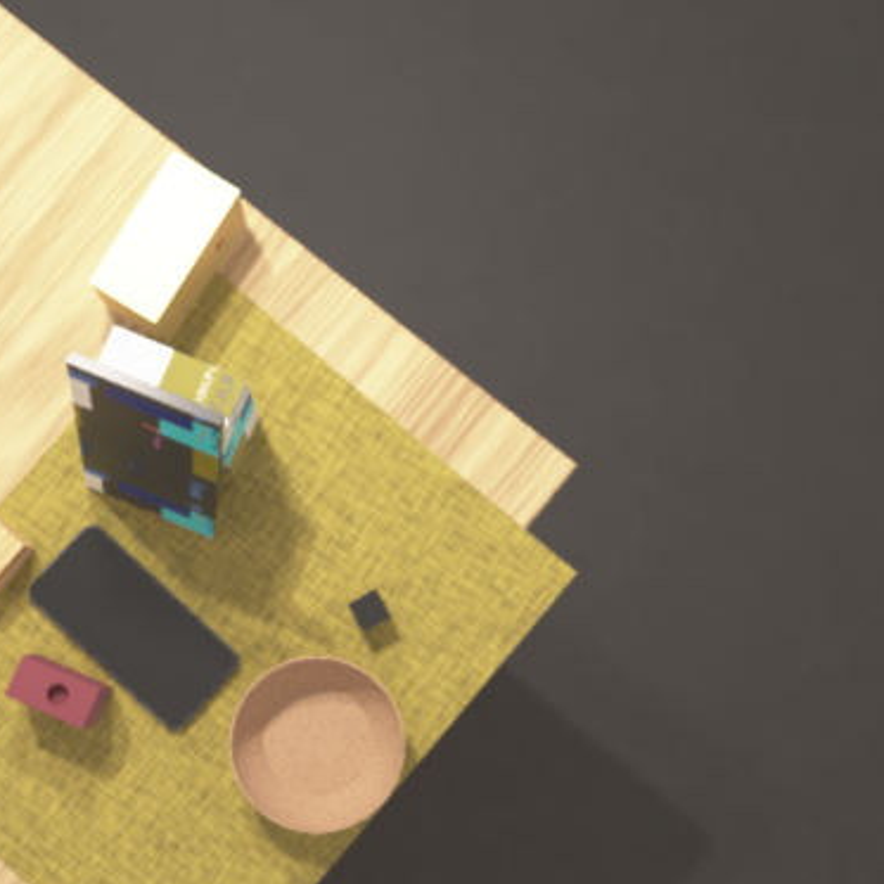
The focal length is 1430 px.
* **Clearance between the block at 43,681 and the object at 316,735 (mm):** 96 mm
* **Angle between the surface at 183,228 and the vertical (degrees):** 90°
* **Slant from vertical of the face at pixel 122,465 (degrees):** 16°
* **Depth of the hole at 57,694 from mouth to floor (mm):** 10 mm
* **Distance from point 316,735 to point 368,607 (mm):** 104 mm
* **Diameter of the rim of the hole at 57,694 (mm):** 16 mm
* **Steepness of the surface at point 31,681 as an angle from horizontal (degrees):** 0°
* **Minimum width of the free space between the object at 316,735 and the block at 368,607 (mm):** 28 mm
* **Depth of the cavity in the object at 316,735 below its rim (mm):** 38 mm
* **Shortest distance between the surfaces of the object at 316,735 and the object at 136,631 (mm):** 31 mm
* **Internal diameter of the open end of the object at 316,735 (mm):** 124 mm
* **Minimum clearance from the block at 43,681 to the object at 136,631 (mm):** 6 mm
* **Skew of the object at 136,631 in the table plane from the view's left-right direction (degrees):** 42°
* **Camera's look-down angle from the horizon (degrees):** 81°
